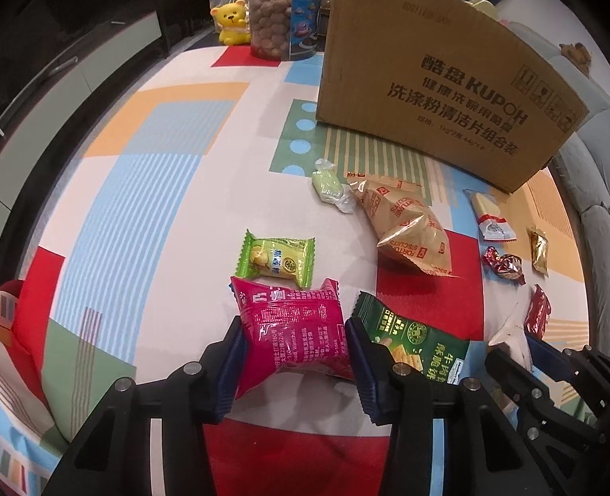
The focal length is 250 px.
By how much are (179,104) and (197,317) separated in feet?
0.756

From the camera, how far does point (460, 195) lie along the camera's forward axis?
7.54 inches

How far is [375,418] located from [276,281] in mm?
100

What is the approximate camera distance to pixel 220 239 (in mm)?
155

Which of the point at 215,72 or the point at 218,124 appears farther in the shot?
the point at 215,72

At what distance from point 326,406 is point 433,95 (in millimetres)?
225

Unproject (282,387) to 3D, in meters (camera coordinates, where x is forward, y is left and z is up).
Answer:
(0.123, 0.012, -0.078)

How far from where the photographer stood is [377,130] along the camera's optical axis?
192 mm

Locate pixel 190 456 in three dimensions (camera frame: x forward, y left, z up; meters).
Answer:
(0.037, 0.026, -0.048)

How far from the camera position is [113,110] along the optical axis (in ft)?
0.711

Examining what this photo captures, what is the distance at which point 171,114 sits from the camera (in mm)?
207

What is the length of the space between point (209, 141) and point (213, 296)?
0.446ft

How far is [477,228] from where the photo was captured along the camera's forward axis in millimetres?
179

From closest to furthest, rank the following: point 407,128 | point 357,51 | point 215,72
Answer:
point 357,51 → point 407,128 → point 215,72

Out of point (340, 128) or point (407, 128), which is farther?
point (340, 128)

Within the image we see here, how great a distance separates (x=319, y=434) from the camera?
112 mm

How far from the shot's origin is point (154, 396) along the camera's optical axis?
0.059m

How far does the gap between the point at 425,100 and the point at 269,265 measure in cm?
16.9

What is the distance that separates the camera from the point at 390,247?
0.124 meters

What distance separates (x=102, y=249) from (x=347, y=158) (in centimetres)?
21.1

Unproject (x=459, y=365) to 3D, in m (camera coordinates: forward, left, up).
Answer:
(0.121, -0.099, -0.073)

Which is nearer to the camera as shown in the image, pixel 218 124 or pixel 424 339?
pixel 424 339

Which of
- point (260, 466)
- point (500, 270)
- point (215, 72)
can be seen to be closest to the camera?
point (260, 466)
